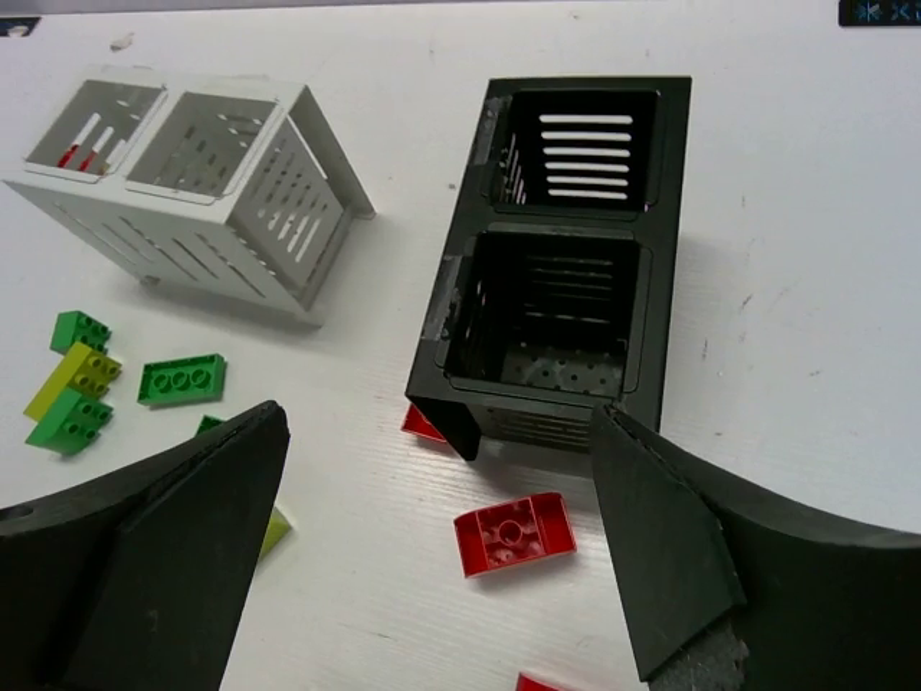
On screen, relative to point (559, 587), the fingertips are higher.
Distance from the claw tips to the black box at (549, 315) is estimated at 20.3 cm.
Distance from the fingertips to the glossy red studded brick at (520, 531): 17.6 cm.
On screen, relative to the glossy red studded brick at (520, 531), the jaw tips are higher.
